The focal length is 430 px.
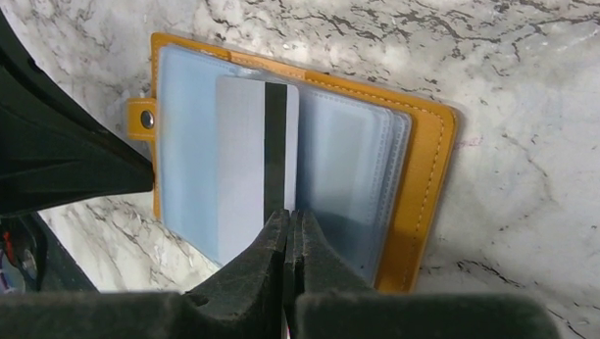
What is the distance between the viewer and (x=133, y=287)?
0.29 metres

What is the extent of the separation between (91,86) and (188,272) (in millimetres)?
141

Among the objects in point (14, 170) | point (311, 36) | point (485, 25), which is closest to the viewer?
point (485, 25)

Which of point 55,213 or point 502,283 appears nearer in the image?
point 502,283

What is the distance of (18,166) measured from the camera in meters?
0.20

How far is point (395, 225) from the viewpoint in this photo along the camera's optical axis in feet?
0.46

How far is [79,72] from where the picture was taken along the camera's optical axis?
11.43 inches

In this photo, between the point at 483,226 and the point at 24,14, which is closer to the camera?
the point at 483,226

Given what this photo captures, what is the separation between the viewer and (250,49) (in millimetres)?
178

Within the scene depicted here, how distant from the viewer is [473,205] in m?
0.13

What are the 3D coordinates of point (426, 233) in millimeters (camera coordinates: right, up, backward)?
(41, -21, -136)

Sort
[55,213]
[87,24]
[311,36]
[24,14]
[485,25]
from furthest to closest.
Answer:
[55,213] > [24,14] > [87,24] > [311,36] > [485,25]

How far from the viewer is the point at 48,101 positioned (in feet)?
0.67

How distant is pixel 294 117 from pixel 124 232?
19.1cm

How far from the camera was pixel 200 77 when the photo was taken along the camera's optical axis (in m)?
0.19

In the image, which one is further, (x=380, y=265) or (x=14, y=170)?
(x=14, y=170)

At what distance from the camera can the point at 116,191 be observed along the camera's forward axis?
23.3 cm

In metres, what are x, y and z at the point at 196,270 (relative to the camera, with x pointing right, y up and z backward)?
(-0.057, -0.056, -0.237)

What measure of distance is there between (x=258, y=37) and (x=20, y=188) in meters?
0.14

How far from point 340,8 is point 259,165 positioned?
0.210 ft

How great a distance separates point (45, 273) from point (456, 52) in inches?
17.09

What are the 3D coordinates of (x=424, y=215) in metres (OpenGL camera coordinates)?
(0.039, -0.014, -0.134)

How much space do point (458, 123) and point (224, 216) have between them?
10.7 centimetres
